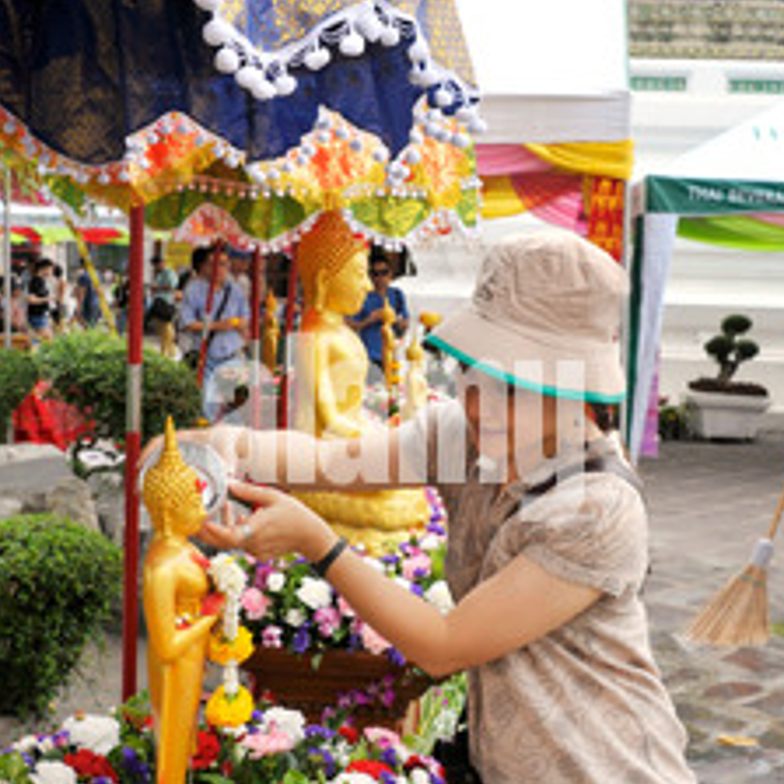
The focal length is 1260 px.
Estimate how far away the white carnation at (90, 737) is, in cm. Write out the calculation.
Opposite edges: (61, 726), (119, 726)
Actual size ≈ 11.1 cm
Size in the image = 119 - 61 = 58 px
Distance = focal length · actual size / size in the image = 1260 · 11.1 / 58 = 241.1 cm
